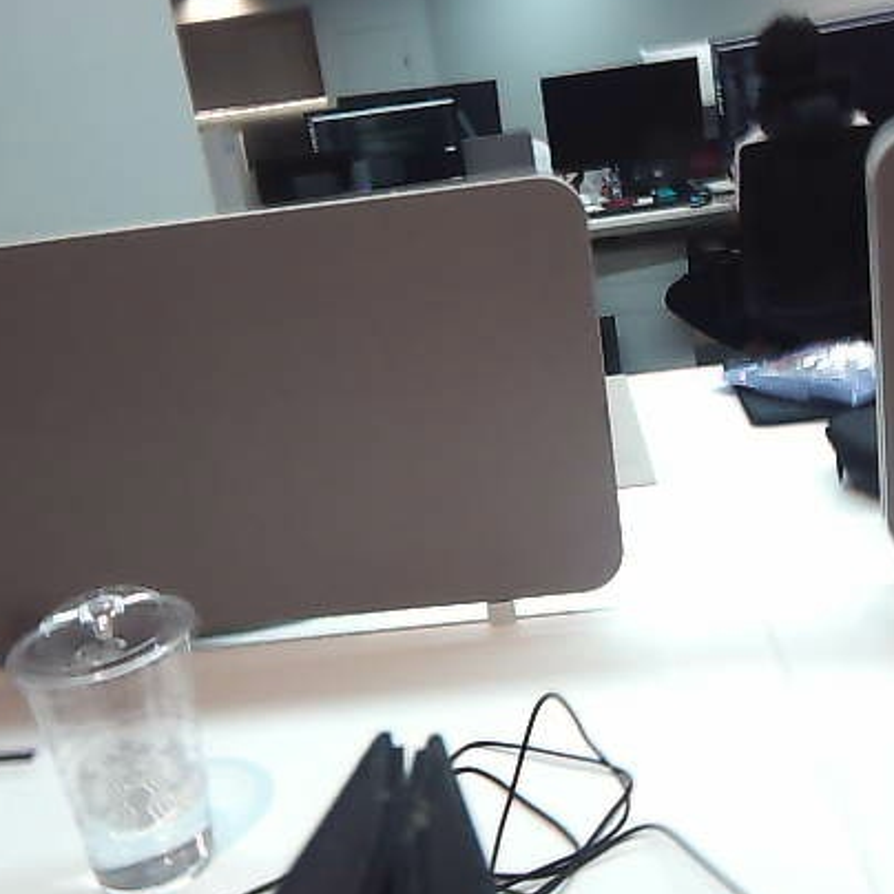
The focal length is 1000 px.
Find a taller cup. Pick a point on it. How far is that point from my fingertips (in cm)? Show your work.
Where the fingertips would meet: pixel (414, 778), depth ~ 9.6 cm
Taller cup: pixel (100, 671), depth ~ 50.3 cm
Ahead = object depth - fingertip depth = 50.3 - 9.6 = 40.7 cm
Right of the fingertips ~ -19.4 cm
Down from the fingertips ~ 10.5 cm
Total distance = sqrt(ahead**2 + right**2 + down**2) = sqrt(40.7**2 + (-19.4)**2 + 10.5**2) = 46.3 cm
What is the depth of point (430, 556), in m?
0.781
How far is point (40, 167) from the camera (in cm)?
227.7
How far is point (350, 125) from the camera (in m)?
4.008
